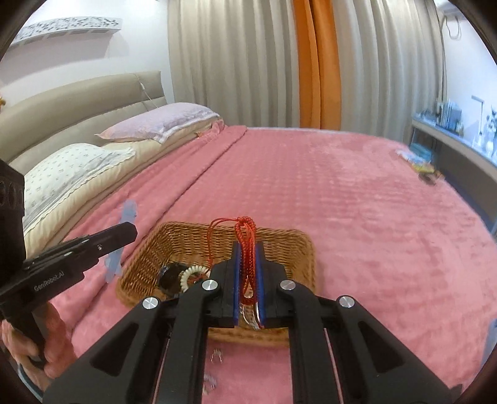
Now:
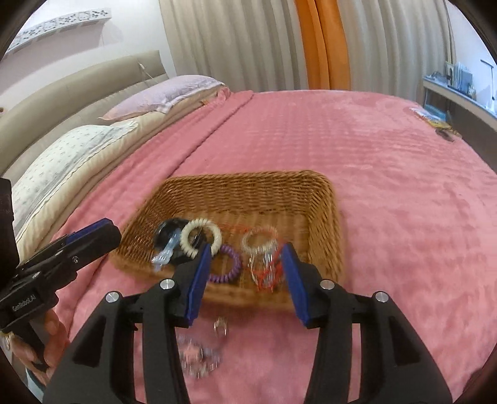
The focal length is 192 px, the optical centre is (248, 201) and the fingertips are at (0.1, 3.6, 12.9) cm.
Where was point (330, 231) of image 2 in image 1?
[309, 280]
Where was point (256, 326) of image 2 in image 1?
[246, 357]
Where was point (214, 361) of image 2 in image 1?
[211, 383]
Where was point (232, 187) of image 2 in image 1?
[226, 238]
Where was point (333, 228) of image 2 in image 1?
[312, 278]
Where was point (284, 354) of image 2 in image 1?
[270, 378]
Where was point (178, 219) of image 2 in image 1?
[178, 263]
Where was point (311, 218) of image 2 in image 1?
[293, 269]
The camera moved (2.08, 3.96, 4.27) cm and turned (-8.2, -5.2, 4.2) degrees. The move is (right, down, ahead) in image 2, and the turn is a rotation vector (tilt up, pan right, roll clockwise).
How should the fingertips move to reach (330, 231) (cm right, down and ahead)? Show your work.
Same point in image 1: (309, 280)
Lens distortion: too large to triangulate
Depth ≈ 18.2 cm
Right of the camera ≈ 8.5 cm
Down from the camera ≈ 3.0 cm
From the fingertips = (right, down, depth) − fingertips = (8.5, 3.0, 18.2) − (0.1, 3.6, 12.9) = (8.4, -0.6, 5.3) cm
Would the fingertips close on that exact spot? no
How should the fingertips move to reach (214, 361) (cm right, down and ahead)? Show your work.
Same point in image 1: (211, 383)
Lens distortion: large, but it mostly cancels out here
Without the rotation = (211, 383) rotated by (8.2, 5.2, -4.2) degrees = (243, 337)
Shift in x = 243 − 214 = 29 px
Pixels from centre = 243 − 248 = -5 px
Depth = (focal length × move right − pixels from centre × move ahead) ÷ shift = (192 × 2.08 − (-5) × 4.27) ÷ 29 = (399.36 − (-21.35)) ÷ 29 = 420.71 ÷ 29 = 14.5 cm
Right of the camera ≈ -3.5 cm
Down from the camera ≈ 16.5 cm
From the fingertips = (right, down, depth) − fingertips = (-3.5, 16.5, 14.5) − (0.1, 3.6, 12.9) = (-3.6, 12.9, 1.6) cm
Would the fingertips close on that exact spot? no
